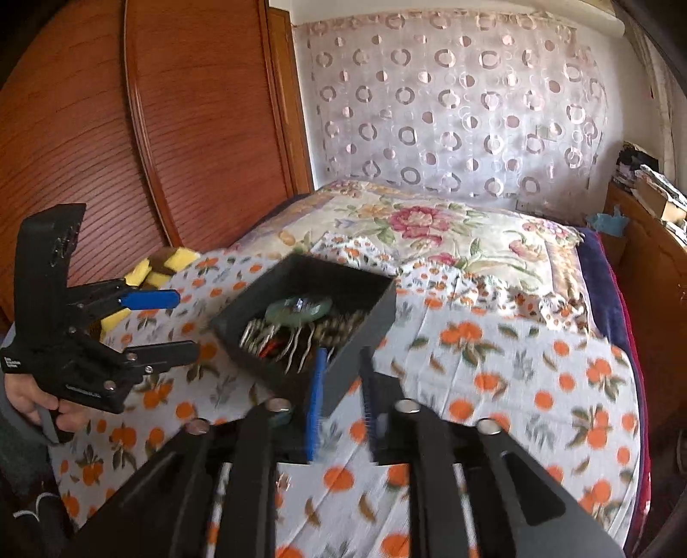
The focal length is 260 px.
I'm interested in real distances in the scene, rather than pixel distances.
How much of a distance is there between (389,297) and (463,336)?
88mm

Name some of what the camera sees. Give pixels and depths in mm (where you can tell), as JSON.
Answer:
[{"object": "green bangle", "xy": [299, 309]}, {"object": "black box", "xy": [369, 314], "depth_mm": 202}, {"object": "wooden wardrobe", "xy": [129, 149]}, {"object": "yellow plush toy", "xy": [167, 262], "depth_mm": 568}]

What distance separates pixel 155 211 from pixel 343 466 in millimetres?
982

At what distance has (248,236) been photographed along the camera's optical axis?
0.969 meters

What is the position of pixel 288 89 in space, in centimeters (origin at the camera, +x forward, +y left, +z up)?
(167.8, 44.1, 163.5)

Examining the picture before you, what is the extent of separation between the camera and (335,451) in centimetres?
17.2

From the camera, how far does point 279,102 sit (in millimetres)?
1052

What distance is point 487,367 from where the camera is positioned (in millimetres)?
209

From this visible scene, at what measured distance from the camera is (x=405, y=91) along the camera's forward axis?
1.486 meters

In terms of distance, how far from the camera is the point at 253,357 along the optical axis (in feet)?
0.622

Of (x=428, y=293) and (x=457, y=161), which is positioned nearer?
(x=428, y=293)

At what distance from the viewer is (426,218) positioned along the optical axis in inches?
41.86

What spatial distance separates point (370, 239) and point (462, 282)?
39.4cm

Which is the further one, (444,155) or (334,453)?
(444,155)

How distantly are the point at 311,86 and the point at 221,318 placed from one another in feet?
7.591

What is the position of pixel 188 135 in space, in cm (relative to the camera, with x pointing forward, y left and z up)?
(74.0, 57.2, 57.4)

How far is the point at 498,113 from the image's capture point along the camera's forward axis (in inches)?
49.97

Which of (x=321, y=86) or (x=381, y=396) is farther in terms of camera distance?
(x=321, y=86)
